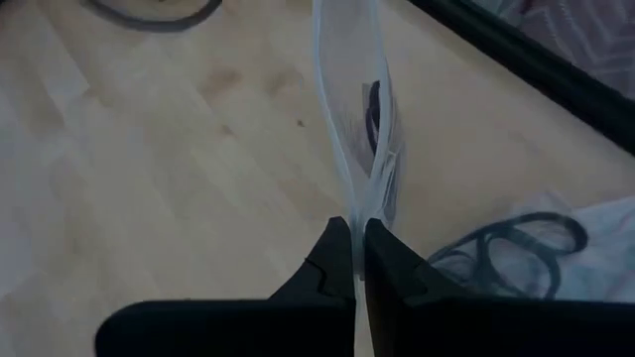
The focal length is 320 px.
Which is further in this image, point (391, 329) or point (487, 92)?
point (487, 92)

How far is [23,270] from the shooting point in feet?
0.958

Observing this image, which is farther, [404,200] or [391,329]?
[404,200]

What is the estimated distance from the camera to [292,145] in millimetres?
285

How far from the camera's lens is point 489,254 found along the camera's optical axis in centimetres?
20.4

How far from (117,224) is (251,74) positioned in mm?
187

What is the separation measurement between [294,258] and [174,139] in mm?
166

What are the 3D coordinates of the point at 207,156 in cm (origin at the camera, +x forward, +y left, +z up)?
(29.7, 10.3, 2.1)

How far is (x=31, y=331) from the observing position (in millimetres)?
272

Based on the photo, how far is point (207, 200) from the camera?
0.928 feet

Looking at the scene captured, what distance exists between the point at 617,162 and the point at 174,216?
35.4cm

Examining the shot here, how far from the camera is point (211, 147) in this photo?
11.77 inches

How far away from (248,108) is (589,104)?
0.280m

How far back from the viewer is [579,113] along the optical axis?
9.75 inches

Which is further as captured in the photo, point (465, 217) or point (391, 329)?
point (465, 217)

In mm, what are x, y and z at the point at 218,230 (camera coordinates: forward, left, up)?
(272, 85, -43)

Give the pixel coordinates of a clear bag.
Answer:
(349, 129)

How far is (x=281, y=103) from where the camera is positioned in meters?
0.301
